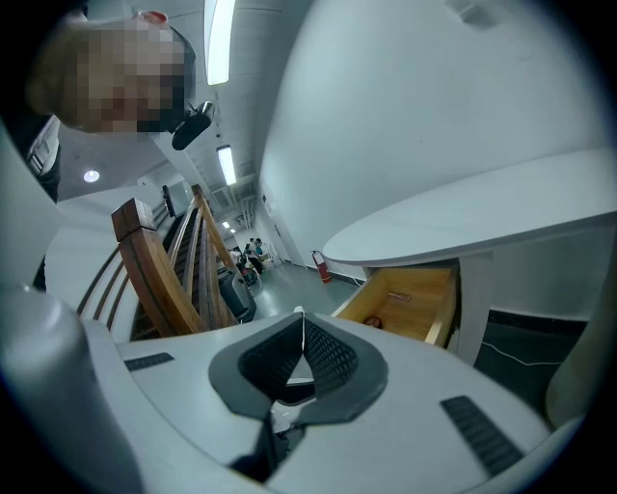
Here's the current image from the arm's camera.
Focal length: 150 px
Q1. I need to know if the spot at [240, 167] is closer than 100 centimeters to the camera. Write 1 for yes and 0 for no.
A1. 0

Q2. How far off is the spot at [386, 132] from whoever took this picture? Answer in centimeters.
A2. around 54.1 centimeters

Q3. Give the depth of the spot at [322, 171] relative to the camera. Answer in centimeters.
A3. around 107.0 centimeters

